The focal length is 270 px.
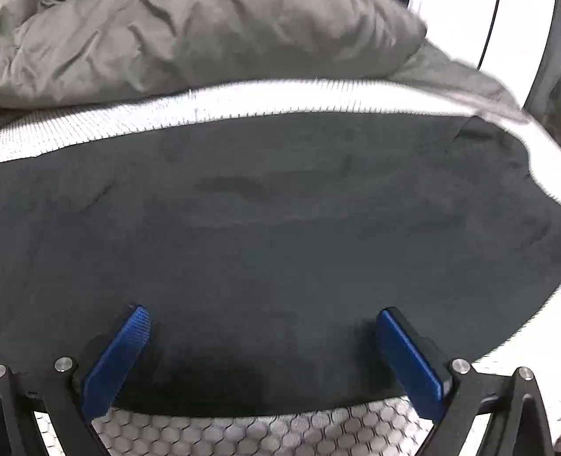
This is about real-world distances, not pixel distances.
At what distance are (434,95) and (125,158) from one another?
24.36 inches

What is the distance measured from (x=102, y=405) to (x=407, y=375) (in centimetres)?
10.6

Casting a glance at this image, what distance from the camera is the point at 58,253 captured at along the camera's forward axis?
0.147m

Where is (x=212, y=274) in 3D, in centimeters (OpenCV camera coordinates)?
(-3.9, 2.7, 15.2)

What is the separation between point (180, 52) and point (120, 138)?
0.623 feet

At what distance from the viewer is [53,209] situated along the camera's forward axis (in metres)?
0.172

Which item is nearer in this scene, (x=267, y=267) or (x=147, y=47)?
(x=267, y=267)

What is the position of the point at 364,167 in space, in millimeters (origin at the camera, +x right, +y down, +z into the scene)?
(78, -56, 241)

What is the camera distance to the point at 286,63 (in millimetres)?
391

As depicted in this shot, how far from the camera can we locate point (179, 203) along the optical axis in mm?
190

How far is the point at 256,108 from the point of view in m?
0.355

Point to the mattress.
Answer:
(226, 450)

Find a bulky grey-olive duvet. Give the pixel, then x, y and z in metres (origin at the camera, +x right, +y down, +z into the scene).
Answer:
(191,31), at (-0.128, -0.296, 0.316)

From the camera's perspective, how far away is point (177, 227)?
6.90 inches

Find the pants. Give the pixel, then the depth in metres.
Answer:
[252,234], 0.176 metres

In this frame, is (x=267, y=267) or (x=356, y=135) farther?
(x=356, y=135)

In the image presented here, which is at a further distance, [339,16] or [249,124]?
[339,16]

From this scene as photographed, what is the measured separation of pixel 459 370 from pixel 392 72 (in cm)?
57.9

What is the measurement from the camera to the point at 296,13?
1.082 ft

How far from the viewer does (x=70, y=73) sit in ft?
0.948
